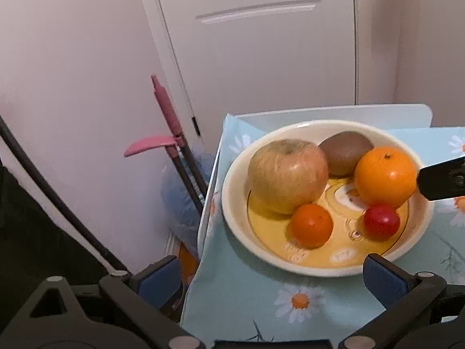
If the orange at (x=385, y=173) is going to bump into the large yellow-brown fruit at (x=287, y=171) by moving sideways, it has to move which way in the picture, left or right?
left

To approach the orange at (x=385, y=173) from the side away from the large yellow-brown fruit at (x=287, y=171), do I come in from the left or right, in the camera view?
right

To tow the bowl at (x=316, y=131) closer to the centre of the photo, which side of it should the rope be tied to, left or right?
left

